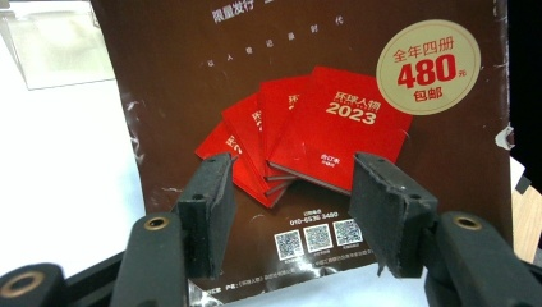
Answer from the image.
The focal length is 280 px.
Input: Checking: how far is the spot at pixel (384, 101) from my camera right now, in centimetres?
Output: About 16.0 cm
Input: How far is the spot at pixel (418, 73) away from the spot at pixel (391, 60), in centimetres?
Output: About 1.6 cm
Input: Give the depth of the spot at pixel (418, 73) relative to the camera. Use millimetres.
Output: About 154 mm
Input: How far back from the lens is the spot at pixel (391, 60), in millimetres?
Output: About 154 mm
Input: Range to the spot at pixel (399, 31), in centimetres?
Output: About 14.9 cm
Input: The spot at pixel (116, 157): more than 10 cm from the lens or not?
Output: Yes
